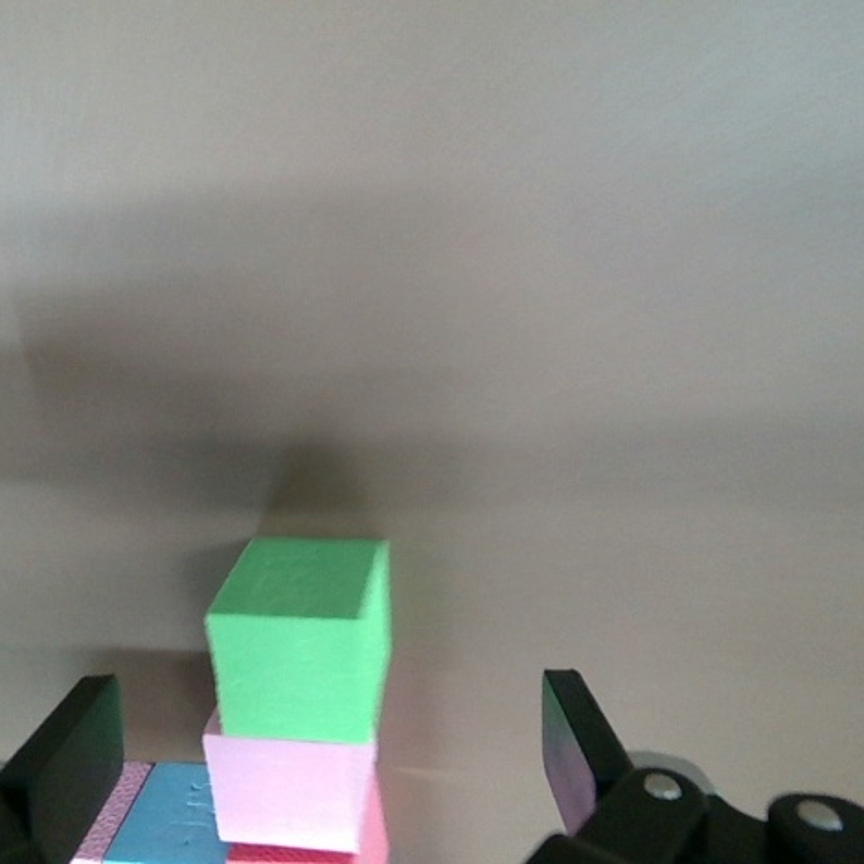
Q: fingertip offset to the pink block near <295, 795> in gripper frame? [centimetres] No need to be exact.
2 to the left, 11 down and 12 forward
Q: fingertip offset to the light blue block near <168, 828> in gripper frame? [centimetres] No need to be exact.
9 to the left, 15 down and 16 forward
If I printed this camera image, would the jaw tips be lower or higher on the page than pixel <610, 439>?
lower
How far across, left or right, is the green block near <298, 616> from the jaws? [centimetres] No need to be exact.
2 to the left
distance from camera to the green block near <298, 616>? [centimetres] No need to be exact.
27
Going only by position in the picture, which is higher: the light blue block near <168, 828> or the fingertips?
the fingertips
